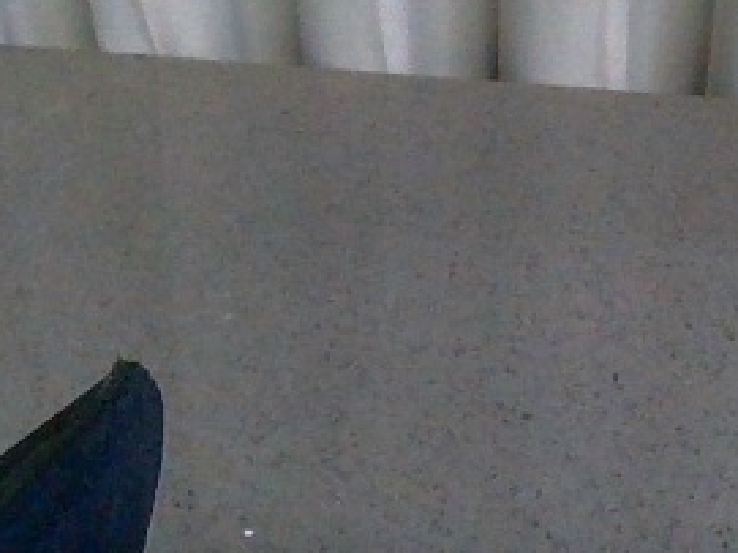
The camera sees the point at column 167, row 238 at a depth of 55 centimetres.
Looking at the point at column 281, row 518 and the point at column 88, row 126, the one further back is the point at column 88, row 126.
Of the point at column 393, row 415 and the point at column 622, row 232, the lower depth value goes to the point at column 393, row 415.
